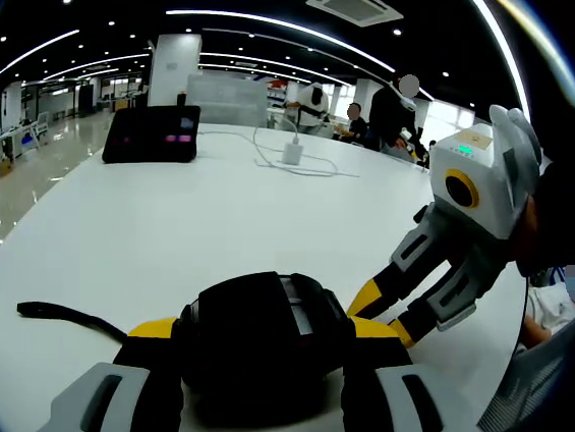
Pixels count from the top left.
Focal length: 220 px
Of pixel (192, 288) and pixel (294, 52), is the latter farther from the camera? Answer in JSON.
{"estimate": true}
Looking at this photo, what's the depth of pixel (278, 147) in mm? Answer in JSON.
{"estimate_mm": 717}
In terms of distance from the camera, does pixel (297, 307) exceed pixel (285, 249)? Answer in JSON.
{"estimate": false}
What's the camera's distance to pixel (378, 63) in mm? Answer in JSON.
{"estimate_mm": 3943}
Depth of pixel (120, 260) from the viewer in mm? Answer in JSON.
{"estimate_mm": 167}
